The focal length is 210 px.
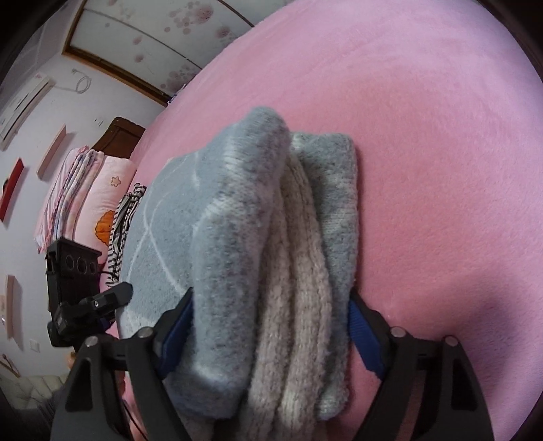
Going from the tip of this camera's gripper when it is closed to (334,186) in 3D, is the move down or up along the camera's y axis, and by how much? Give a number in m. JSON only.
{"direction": "up", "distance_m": 0.057}

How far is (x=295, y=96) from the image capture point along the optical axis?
0.145 metres

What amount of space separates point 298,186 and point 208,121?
27.6cm

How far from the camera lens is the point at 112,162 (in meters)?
0.852

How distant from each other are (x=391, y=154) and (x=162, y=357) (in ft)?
0.406

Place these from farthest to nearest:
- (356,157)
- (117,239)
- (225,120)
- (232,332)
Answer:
(117,239) → (225,120) → (356,157) → (232,332)

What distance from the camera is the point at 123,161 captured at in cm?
90.2

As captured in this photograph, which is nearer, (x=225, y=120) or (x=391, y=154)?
(x=391, y=154)

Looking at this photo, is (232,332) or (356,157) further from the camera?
(356,157)

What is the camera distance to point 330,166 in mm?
91

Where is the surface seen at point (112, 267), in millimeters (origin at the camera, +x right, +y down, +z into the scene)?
(-406, 89, 402)

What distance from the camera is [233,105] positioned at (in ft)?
0.761

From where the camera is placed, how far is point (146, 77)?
149.7 centimetres

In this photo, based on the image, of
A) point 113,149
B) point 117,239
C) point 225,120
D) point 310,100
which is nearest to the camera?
point 310,100

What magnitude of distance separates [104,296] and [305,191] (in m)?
0.177

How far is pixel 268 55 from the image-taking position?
241 millimetres

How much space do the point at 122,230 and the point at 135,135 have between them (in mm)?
1640

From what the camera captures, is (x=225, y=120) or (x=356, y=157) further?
(x=225, y=120)

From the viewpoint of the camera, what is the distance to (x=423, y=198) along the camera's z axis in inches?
2.59

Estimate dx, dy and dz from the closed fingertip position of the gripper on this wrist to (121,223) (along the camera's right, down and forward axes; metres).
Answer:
(-0.409, -0.063, 0.318)

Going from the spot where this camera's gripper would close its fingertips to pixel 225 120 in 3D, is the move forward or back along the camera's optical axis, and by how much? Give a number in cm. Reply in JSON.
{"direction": "forward", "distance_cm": 10.0}

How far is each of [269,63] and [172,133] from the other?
0.424 meters

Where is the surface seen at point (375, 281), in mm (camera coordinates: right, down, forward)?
(39, 19, 71)

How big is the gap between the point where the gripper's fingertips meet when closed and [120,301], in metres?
0.130

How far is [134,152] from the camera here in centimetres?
135.4

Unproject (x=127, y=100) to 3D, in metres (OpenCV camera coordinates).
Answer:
(-1.579, -1.431, 1.474)

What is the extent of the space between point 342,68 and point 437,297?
0.545 feet
